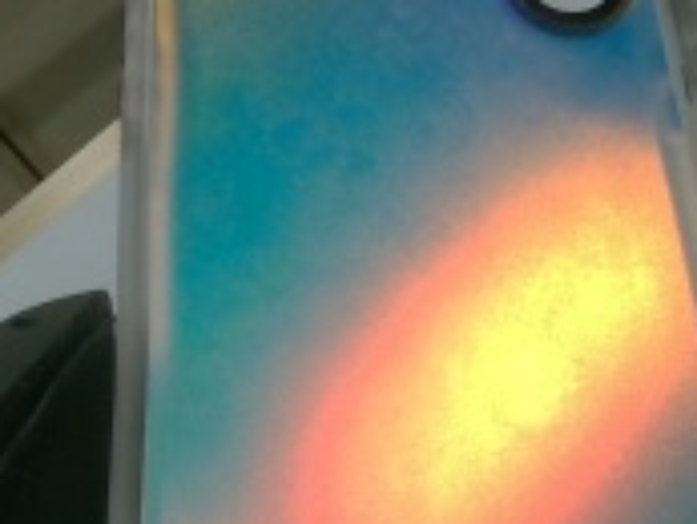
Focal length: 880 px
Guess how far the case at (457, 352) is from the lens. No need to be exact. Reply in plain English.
From the lens, the case at (457, 352) is about 9 cm away.
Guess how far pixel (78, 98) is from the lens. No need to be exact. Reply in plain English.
From the lens, pixel (78, 98) is about 154 cm away.
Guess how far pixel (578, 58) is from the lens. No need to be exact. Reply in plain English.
From the lens, pixel (578, 58) is about 10 cm away.
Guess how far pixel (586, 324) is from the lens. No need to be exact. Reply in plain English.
From the lens, pixel (586, 324) is about 9 cm away.
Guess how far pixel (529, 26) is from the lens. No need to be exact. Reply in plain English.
From the lens, pixel (529, 26) is about 11 cm away.
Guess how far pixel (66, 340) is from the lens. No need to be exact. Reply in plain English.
From the lens, pixel (66, 340) is about 8 cm away.
